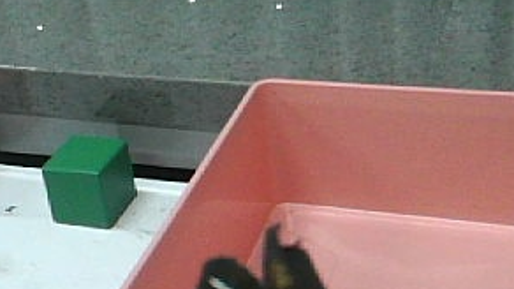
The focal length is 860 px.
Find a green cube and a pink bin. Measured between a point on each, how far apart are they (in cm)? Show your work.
Green cube: at (90, 178), depth ≈ 62.5 cm
Pink bin: at (465, 219), depth ≈ 60.6 cm
Offset across the image ≈ 26.6 cm
Depth offset = 62.5 - 60.6 = 1.9 cm
Distance = √(offset across the image² + depth offset²) = √(26.6² + 1.9²) = 26.7 cm
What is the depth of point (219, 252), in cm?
53.6
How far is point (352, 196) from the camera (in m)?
0.626
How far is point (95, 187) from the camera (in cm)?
62.7
